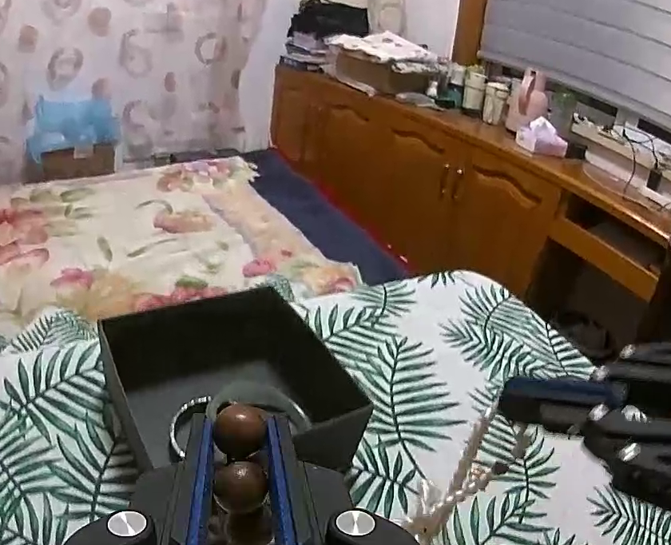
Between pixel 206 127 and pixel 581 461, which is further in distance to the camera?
pixel 206 127

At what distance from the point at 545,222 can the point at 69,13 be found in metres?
1.90

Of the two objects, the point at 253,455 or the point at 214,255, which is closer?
the point at 253,455

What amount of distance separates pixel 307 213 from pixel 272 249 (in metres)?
0.23

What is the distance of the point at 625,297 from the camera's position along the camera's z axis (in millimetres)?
1462

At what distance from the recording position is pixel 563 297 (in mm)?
1618

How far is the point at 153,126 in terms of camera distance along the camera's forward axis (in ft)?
6.60

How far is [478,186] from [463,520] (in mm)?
1372

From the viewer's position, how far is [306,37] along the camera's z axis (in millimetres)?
2133

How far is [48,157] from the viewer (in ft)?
5.27

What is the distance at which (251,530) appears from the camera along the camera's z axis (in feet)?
0.35

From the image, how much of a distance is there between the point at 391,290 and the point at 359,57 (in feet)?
5.04

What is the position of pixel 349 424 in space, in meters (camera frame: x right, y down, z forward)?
(0.009, 0.085, 0.267)

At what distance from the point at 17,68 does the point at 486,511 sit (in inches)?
82.19

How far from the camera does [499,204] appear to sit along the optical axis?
1.47m

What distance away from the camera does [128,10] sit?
1.71 m

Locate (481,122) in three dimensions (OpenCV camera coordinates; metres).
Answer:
(0.559, -0.555, 1.729)

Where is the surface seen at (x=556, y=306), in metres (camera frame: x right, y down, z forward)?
(0.791, 0.106, 1.622)

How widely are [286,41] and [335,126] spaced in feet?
1.96

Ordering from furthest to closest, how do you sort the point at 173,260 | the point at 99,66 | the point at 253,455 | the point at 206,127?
the point at 206,127, the point at 99,66, the point at 173,260, the point at 253,455

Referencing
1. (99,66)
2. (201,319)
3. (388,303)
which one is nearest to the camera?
(201,319)

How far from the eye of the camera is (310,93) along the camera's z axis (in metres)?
2.11

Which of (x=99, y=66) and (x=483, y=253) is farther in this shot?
(x=99, y=66)
